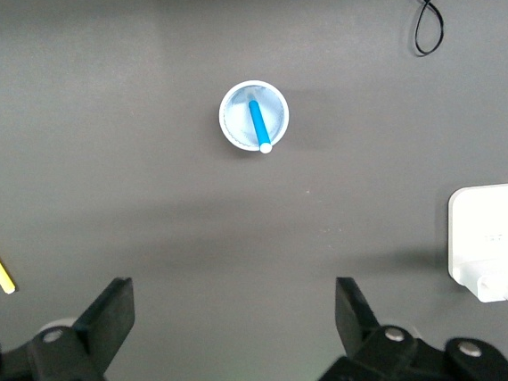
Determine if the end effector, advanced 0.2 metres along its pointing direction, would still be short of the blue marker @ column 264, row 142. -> yes
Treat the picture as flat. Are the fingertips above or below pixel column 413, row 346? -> above
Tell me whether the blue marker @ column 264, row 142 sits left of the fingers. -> no
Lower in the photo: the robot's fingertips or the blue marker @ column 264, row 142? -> the robot's fingertips
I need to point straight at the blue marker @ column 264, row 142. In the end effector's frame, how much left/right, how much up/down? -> 0.031 metres right, 0.060 metres up
